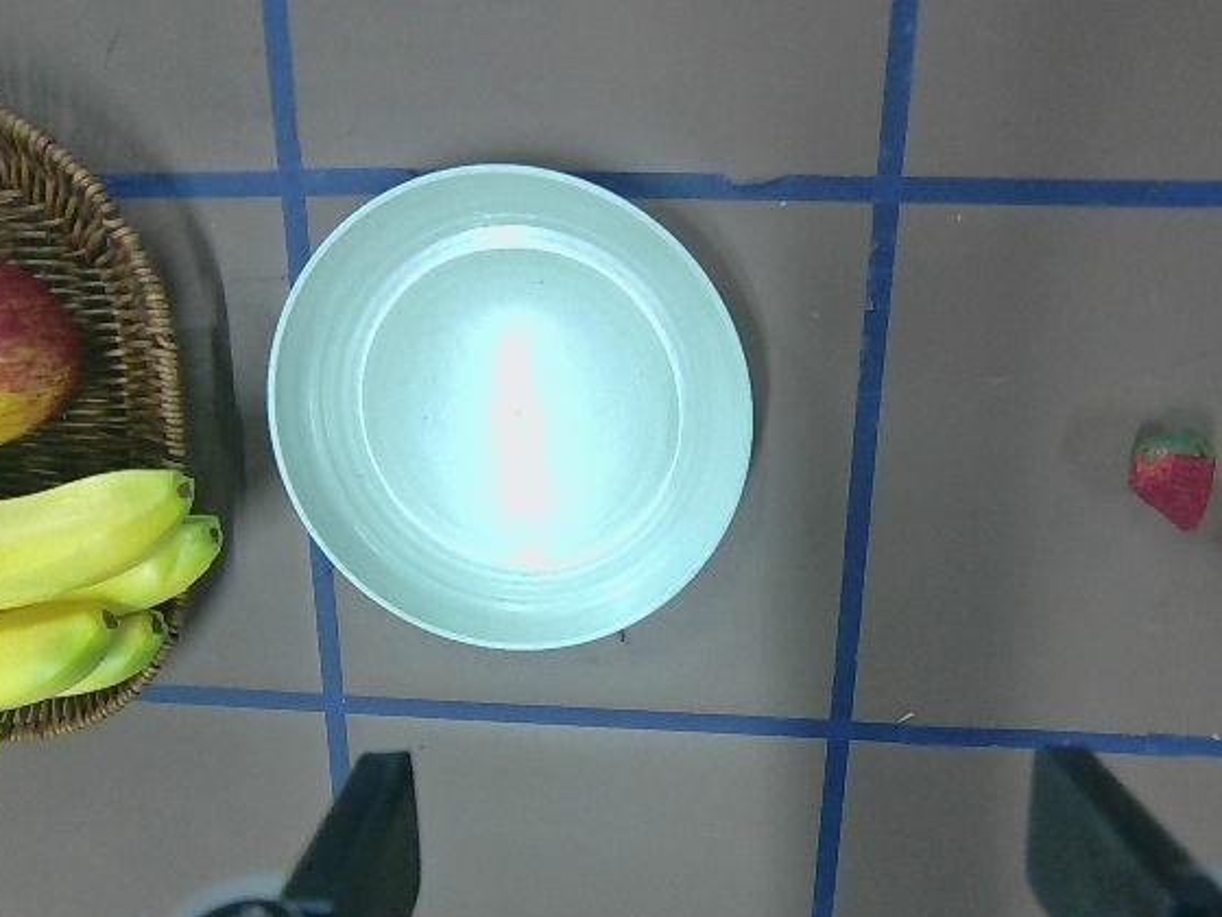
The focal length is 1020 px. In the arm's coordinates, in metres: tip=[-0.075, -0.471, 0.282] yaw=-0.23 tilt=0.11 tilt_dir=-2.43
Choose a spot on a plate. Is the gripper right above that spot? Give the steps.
Plate: pixel (511, 391)
Spot straight below the gripper: (731, 429)
Error right in the picture ≈ -0.091 m
Error up in the picture ≈ 0.013 m
Picture right, in the arm's axes = (cos(yaw), sin(yaw)) = (cos(-0.23), sin(-0.23)) = (0.974, -0.228)
Picture up, in the arm's axes = (-sin(yaw), cos(yaw)) = (0.228, 0.974)
Move = error right * picture right + error up * picture up = -0.091 * (0.974, -0.228) + 0.013 * (0.228, 0.974) = (-0.086, 0.033) m
New position = tip + move = (-0.075, -0.471) + (-0.086, 0.033) = (-0.161, -0.438) m
Distance to move = sqrt((-0.086)^2 + 0.033^2) = 0.092 m
Lined up (within 0.02 m)? 0.092 >= 0.02, so no
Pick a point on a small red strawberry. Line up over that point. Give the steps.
Small red strawberry: pixel (1170, 463)
Spot straight below the gripper: (731, 429)
Error right in the picture ≈ 0.170 m
Error up in the picture ≈ -0.015 m
Picture right, in the arm's axes = (cos(yaw), sin(yaw)) = (cos(-0.23), sin(-0.23)) = (0.974, -0.228)
Picture up, in the arm's axes = (-sin(yaw), cos(yaw)) = (0.228, 0.974)
Move = error right * picture right + error up * picture up = 0.170 * (0.974, -0.228) + (-0.015) * (0.228, 0.974) = (0.162, -0.053) m
New position = tip + move = (-0.075, -0.471) + (0.162, -0.053) = (0.087, -0.524) m
Distance to move = sqrt(0.162^2 + (-0.053)^2) = 0.170 m
Lined up before the move (within 0.02 m)? 0.170 >= 0.02, so no
